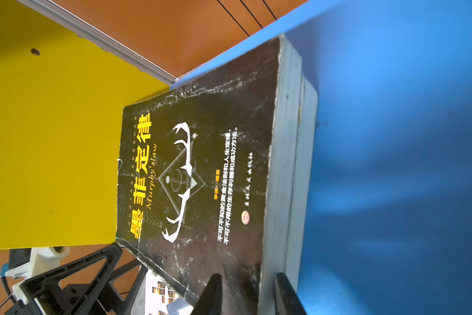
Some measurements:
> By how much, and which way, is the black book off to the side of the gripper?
left 18 millimetres
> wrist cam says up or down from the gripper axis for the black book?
up
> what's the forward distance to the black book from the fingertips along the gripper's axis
~52 millimetres
